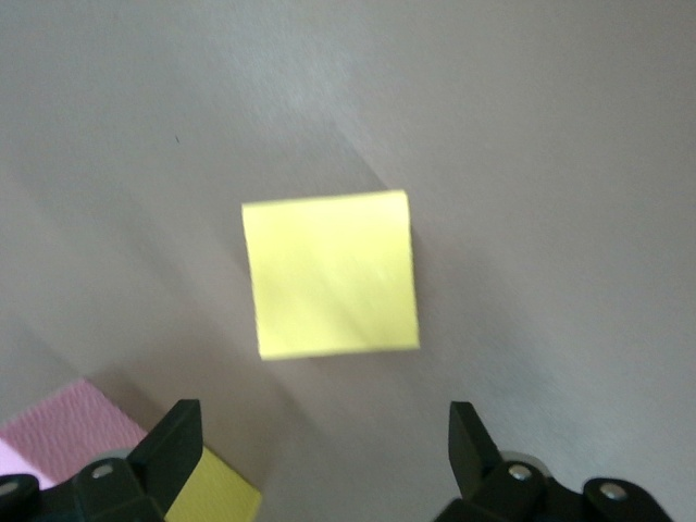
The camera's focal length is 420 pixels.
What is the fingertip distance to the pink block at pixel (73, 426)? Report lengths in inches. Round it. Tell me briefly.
Straight-line range from the fingertips to the pink block at pixel (73, 426): 5 in.
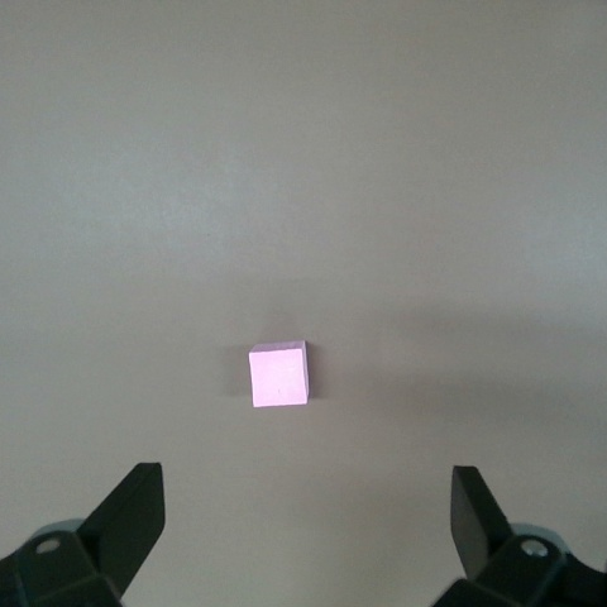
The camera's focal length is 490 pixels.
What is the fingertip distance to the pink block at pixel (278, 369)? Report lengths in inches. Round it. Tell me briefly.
Straight-line range from the fingertips to the pink block at pixel (278, 369): 15 in.
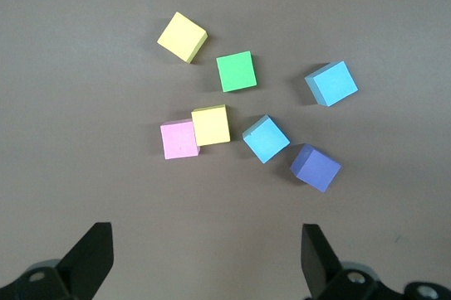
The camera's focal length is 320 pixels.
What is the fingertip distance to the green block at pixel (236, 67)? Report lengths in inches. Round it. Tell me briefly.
Straight-line range from the fingertips to the green block at pixel (236, 67): 17 in.
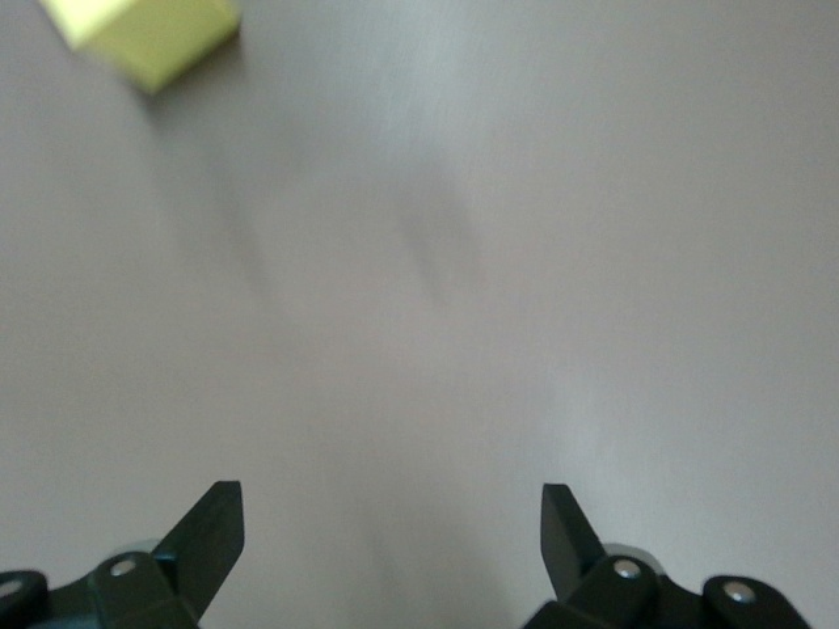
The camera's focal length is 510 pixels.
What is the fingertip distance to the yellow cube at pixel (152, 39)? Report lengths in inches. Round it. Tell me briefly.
Straight-line range from the fingertips to the yellow cube at pixel (152, 39): 10 in.
